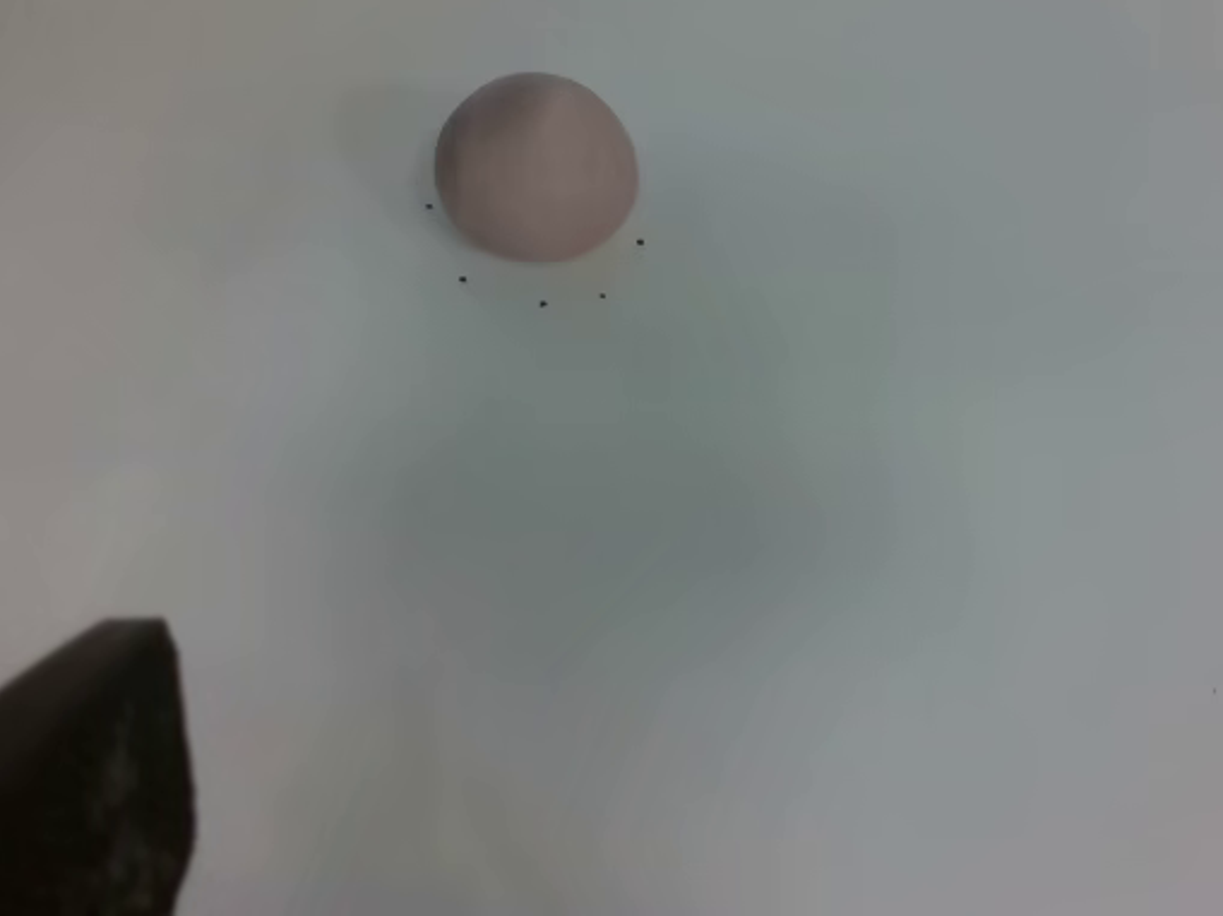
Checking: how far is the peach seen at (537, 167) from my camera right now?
433 mm
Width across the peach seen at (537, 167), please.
63 mm
